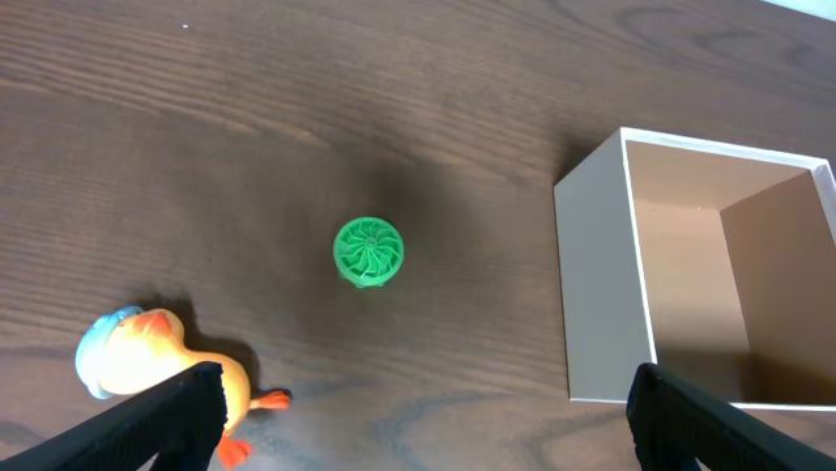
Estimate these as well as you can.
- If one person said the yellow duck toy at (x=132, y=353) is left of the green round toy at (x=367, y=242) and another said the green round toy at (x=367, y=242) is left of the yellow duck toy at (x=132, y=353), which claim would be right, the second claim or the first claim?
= the first claim
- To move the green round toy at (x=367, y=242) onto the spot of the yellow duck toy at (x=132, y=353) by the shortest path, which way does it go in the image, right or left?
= left
